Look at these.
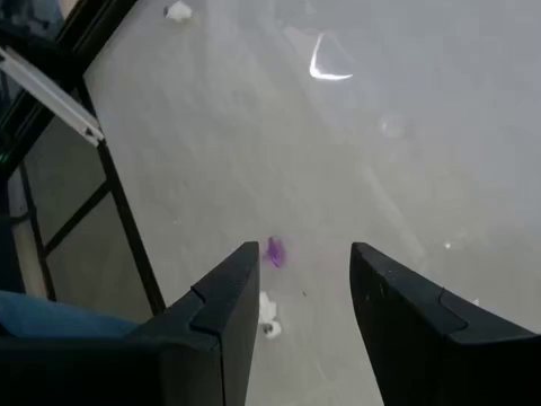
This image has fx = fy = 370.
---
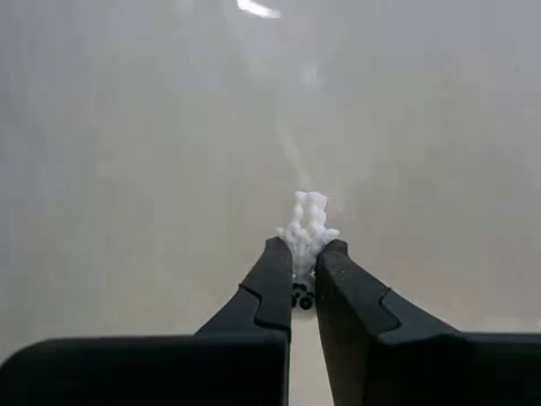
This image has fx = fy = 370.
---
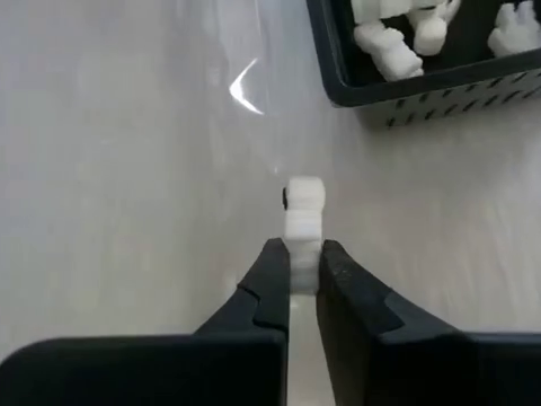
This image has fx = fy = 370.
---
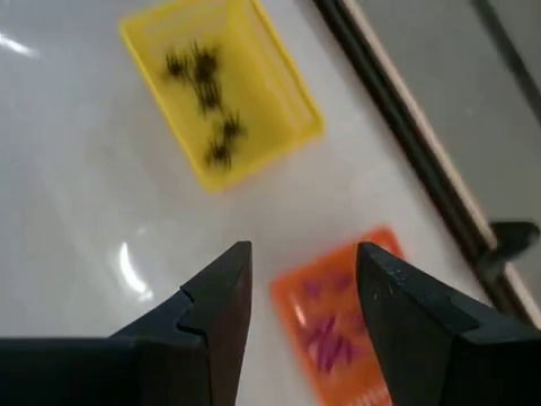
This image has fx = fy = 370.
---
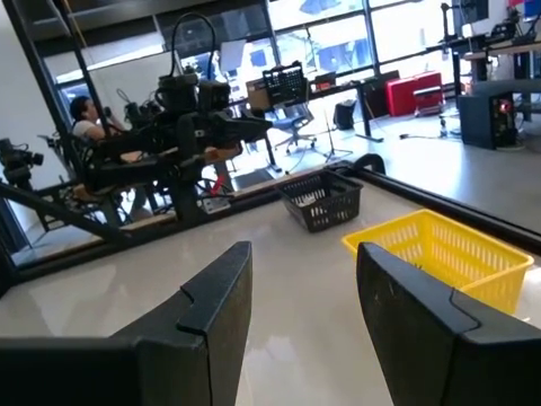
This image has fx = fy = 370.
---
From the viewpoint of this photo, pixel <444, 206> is 55.3 cm away.
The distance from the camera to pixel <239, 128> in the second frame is 16.9 cm.
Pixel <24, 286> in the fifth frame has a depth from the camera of 71.8 cm.
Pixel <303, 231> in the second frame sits 10.5 cm from the camera.
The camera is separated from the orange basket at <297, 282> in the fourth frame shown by 33.8 cm.
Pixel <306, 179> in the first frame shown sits 28.3 cm from the camera.
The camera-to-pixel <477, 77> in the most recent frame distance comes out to 324.4 cm.
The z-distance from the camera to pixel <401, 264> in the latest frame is 8.9 cm.
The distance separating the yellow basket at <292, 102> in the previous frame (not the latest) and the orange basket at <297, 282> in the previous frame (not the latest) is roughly 16.5 cm.
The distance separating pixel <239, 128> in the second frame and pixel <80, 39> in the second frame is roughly 10.9 cm.
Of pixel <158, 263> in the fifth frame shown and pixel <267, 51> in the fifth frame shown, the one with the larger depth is pixel <267, 51> in the fifth frame shown.
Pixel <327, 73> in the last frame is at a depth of 373.9 cm.
